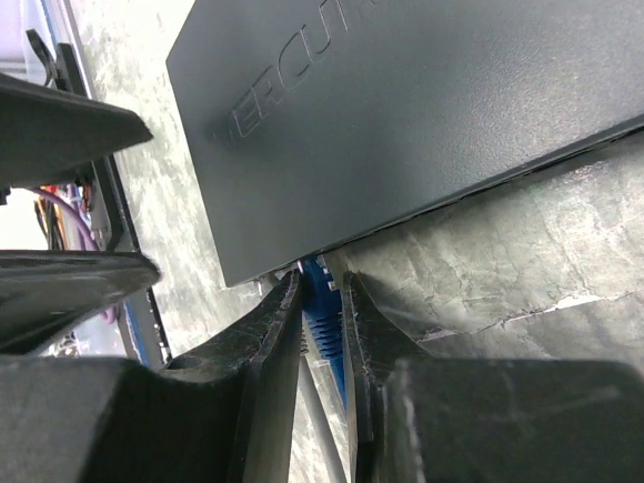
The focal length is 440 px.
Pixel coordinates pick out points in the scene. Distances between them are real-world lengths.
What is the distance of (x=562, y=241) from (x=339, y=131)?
0.186 ft

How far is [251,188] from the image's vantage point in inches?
5.71

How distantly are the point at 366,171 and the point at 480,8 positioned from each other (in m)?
0.04

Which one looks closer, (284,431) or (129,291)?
(284,431)

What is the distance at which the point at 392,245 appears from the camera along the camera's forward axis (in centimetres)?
13.4

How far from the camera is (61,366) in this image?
35 millimetres

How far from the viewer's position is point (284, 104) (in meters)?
0.12

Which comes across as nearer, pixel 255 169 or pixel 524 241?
pixel 524 241

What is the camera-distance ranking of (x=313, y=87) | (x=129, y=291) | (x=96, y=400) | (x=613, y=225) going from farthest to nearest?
(x=129, y=291) → (x=313, y=87) → (x=613, y=225) → (x=96, y=400)

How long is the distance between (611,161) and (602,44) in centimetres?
3.2

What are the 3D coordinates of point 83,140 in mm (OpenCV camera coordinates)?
(-91, -39, 167)

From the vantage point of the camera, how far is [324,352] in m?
0.14

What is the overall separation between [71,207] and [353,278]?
44.0 centimetres

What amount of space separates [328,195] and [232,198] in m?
0.06

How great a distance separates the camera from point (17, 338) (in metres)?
0.14

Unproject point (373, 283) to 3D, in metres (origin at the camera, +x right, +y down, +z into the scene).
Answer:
(0.017, 0.014, 0.144)

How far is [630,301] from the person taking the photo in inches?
3.34

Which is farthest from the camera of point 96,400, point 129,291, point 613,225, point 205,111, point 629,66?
point 205,111

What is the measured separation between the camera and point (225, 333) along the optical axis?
9.3cm

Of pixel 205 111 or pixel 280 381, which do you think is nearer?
pixel 280 381

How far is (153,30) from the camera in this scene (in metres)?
0.25

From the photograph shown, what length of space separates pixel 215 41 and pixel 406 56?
8.5 centimetres

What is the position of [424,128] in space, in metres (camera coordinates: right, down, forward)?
(0.020, -0.023, 0.085)
